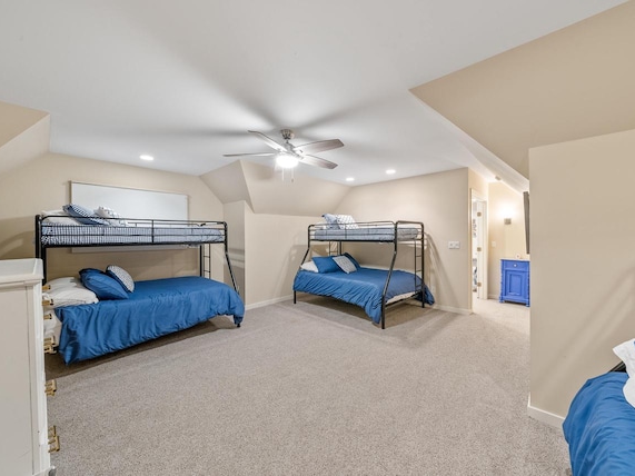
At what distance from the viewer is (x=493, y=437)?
1.50 m

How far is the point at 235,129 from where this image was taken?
2.49m

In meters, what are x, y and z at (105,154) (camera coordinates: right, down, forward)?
(-2.66, -1.06, 3.23)

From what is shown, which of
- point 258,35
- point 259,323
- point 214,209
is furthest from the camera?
point 214,209

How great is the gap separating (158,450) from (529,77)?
10.1 ft

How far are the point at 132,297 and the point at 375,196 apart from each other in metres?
4.13

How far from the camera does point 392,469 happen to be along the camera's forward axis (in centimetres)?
132

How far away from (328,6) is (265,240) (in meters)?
3.72

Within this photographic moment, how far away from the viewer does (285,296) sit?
4837mm

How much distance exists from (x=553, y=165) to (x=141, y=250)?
15.4 feet

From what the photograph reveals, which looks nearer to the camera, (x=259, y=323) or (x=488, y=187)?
(x=259, y=323)

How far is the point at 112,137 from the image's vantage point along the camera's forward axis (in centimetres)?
272

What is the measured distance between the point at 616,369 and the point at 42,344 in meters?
2.69

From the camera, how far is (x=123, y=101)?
6.61 ft

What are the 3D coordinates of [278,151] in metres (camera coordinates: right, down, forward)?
(-0.39, -0.87, 2.53)

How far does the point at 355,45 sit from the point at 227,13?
66 cm

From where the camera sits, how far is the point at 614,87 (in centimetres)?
126

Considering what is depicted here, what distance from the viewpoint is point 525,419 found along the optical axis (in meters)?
1.63

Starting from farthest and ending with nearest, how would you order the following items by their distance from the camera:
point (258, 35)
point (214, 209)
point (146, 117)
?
point (214, 209) → point (146, 117) → point (258, 35)

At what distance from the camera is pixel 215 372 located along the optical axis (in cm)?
233

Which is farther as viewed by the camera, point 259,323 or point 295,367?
point 259,323

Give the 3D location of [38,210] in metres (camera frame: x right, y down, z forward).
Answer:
(-3.29, -0.32, 3.06)

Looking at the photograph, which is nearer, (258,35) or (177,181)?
(258,35)
